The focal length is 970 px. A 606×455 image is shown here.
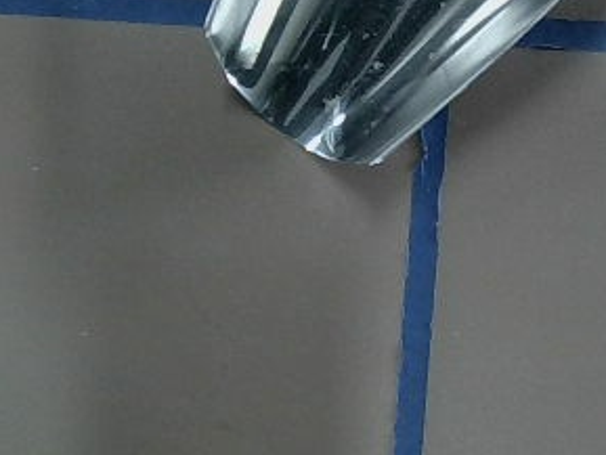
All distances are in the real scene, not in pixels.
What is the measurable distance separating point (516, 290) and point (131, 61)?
5.92 inches

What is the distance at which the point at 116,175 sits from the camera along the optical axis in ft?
1.104

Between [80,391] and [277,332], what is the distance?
7.2 centimetres

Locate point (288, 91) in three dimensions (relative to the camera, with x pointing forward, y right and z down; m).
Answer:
(0.309, -0.005, -0.043)

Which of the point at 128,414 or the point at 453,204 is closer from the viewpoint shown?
the point at 453,204

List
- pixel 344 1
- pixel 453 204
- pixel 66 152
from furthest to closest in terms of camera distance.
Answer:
pixel 66 152, pixel 453 204, pixel 344 1

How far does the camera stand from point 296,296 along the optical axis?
329mm

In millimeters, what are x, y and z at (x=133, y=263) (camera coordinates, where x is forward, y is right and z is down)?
(338, -57, 12)

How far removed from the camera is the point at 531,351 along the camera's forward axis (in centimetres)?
31.6

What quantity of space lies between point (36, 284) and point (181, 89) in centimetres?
8.4

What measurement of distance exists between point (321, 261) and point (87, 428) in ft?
0.330

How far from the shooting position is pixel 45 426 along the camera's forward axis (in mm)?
348

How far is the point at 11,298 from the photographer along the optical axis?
1.137 feet

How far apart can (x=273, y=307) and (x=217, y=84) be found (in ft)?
0.253

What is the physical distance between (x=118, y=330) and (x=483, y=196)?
0.132m

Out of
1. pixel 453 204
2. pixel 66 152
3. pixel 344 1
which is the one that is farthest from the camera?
pixel 66 152

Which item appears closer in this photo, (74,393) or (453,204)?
(453,204)

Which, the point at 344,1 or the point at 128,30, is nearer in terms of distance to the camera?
the point at 344,1

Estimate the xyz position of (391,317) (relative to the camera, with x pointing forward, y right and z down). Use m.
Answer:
(0.324, 0.029, 0.030)

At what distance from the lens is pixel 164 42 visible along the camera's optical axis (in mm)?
330

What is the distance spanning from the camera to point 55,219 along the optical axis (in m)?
0.342

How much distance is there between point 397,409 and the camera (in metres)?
0.326

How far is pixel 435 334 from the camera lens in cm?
32.2
